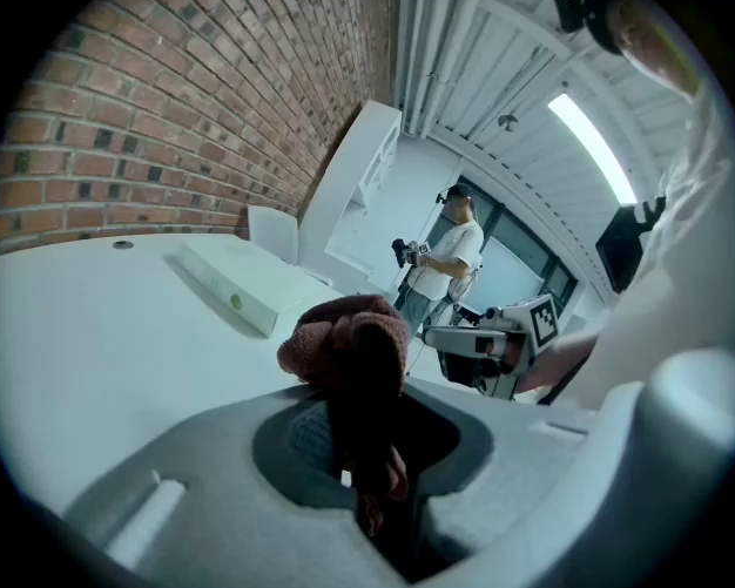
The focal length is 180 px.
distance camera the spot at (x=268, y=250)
It's about 84.9 centimeters away.
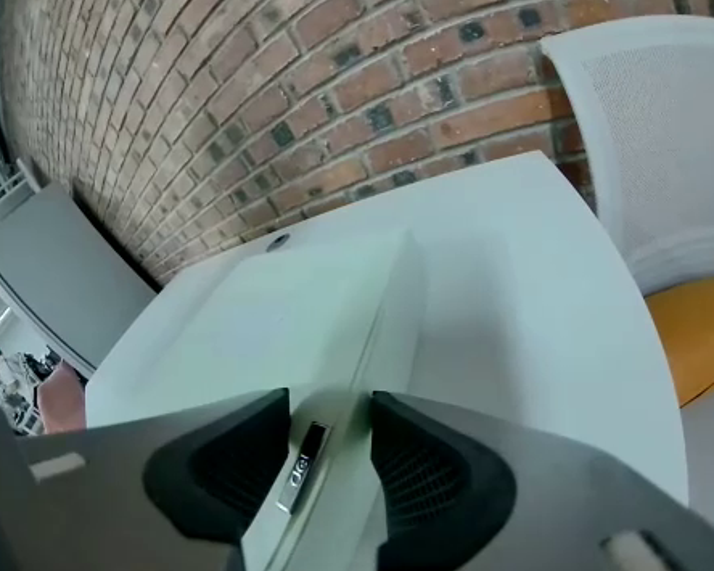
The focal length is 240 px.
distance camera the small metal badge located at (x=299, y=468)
It's about 9.2 centimeters away.
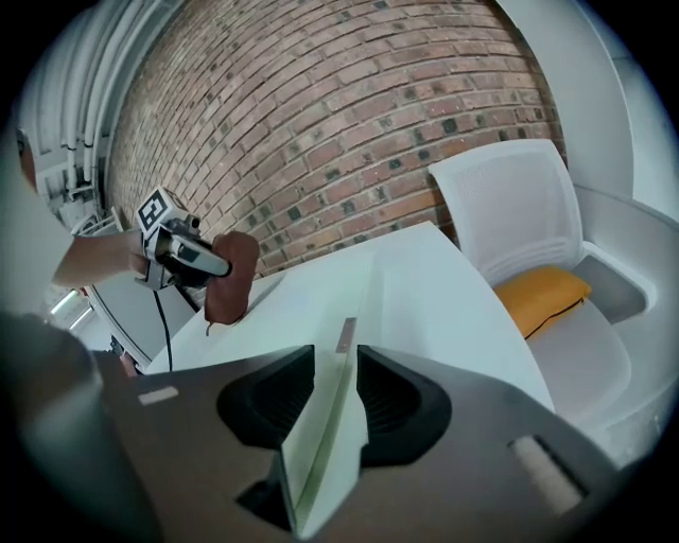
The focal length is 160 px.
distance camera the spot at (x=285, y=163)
It's about 43.6 centimeters away.
